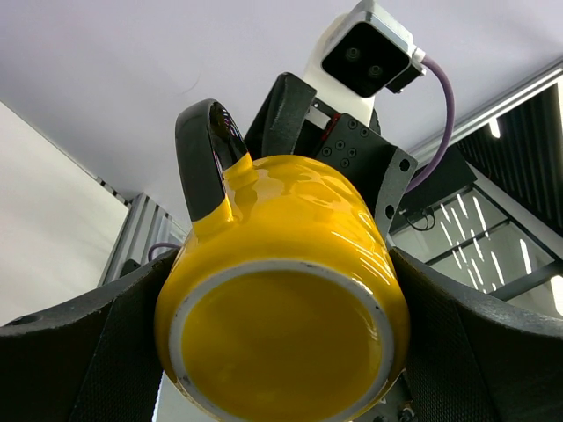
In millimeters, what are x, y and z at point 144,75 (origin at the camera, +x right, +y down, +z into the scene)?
(-259, -251, 623)

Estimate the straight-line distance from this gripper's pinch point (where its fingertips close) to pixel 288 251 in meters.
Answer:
0.056

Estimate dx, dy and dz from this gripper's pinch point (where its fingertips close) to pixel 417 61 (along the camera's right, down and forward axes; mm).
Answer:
(81, -110, 58)

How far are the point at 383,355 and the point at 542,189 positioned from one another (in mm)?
4495

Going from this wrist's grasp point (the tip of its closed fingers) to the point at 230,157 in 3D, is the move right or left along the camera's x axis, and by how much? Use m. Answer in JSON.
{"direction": "left", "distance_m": 0.018}

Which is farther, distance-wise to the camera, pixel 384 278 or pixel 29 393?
pixel 384 278

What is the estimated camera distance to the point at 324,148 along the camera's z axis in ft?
0.699

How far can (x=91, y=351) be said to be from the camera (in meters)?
0.080

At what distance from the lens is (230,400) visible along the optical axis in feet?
0.370

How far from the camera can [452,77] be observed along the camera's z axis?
71.4 cm

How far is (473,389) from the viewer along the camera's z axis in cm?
7.8

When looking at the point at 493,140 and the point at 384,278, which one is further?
the point at 493,140

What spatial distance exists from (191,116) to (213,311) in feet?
0.212

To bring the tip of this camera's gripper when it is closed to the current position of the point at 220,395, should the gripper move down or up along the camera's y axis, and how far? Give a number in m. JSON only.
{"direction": "down", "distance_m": 0.041}

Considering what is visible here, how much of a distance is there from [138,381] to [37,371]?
0.151ft

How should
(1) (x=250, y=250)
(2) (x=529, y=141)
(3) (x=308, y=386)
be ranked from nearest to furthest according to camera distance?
1. (1) (x=250, y=250)
2. (3) (x=308, y=386)
3. (2) (x=529, y=141)

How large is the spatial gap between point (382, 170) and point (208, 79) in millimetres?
524

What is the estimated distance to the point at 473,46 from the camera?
681mm

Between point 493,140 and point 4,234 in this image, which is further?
point 493,140

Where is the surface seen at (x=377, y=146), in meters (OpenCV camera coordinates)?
(0.059, -0.043, 0.222)

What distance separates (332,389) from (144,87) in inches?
25.93

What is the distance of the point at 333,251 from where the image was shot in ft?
0.315

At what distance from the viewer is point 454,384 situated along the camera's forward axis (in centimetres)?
8.7

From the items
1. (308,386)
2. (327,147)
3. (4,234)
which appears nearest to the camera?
(308,386)

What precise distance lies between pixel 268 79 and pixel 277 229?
0.623 metres

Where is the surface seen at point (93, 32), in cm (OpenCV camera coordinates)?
(-32.5, -30.4, 57.2)

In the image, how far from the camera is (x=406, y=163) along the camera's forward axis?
0.220 metres
